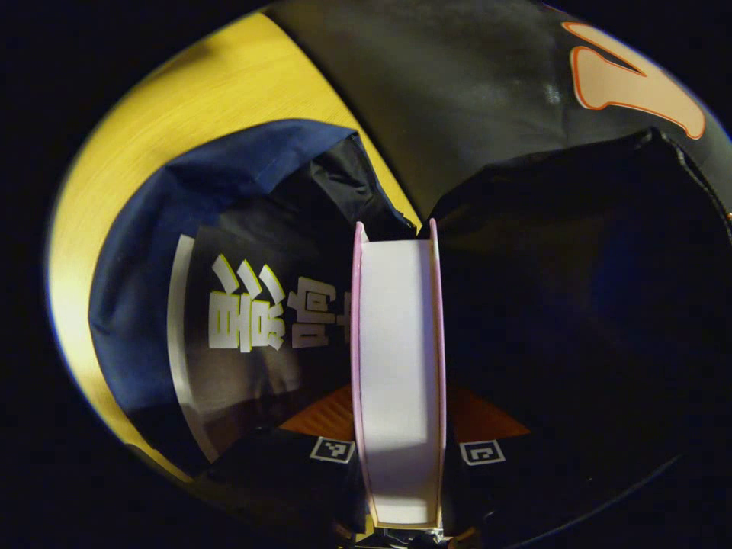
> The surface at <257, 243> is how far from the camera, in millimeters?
135 millimeters
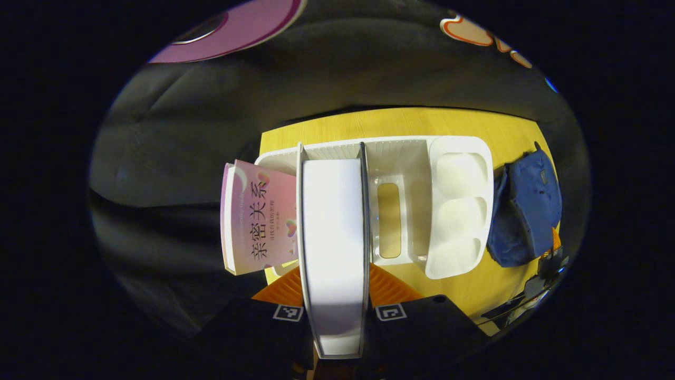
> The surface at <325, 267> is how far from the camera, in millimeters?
91 millimeters
